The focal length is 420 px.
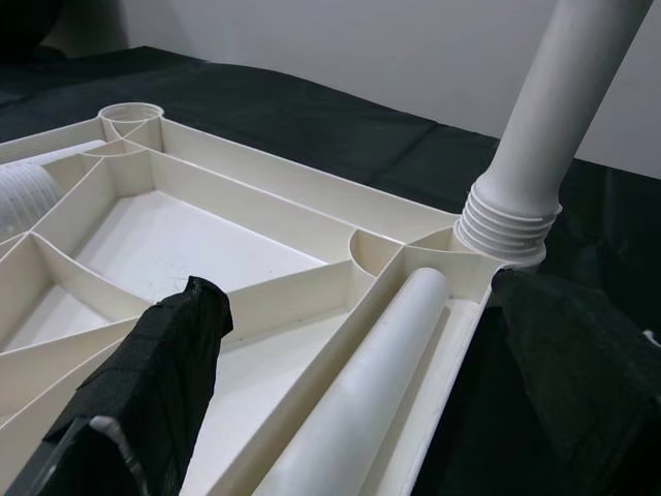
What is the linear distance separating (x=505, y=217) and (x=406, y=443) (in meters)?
0.13

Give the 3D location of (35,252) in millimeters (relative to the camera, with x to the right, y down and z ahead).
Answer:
(-161, 6, 224)

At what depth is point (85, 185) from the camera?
0.28 meters

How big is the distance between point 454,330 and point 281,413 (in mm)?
107

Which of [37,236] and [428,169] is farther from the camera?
[428,169]

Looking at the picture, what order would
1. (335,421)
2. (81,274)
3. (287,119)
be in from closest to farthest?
(335,421)
(81,274)
(287,119)

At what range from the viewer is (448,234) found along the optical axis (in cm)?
26.0

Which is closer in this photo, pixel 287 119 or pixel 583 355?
pixel 583 355

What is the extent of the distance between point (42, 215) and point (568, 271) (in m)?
0.33

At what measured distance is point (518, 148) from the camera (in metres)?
0.22

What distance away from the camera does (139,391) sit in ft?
0.20

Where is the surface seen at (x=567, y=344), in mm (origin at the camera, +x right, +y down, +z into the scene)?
(42, 18, 74)

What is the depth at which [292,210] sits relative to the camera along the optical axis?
0.914 ft

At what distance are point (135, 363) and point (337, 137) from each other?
0.41m

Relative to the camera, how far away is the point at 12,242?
223mm

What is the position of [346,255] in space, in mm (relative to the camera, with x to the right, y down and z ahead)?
(7, 8, 260)

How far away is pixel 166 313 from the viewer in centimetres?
7.7

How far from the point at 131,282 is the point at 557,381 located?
0.739 feet

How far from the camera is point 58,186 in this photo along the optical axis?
0.28 metres

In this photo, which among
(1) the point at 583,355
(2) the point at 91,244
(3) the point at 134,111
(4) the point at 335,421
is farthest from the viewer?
(3) the point at 134,111

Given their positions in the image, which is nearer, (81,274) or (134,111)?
(81,274)

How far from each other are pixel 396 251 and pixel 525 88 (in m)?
0.11

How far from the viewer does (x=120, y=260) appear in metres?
0.26
